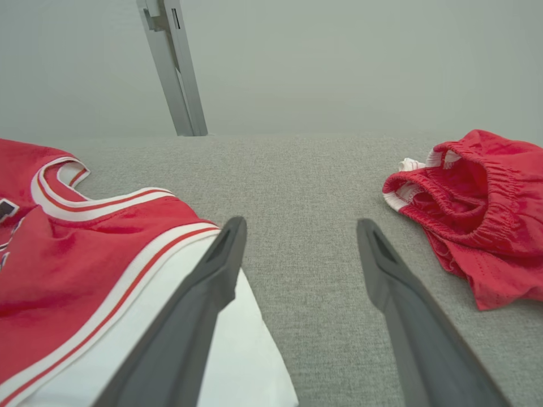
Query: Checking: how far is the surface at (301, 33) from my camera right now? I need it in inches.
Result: 22.3 inches
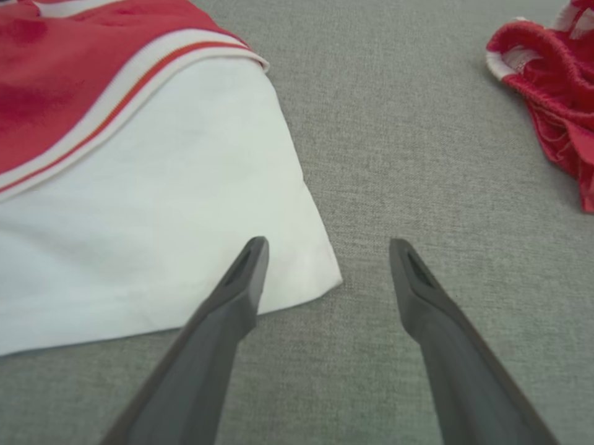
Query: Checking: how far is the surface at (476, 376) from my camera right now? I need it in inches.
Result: 2.3 inches
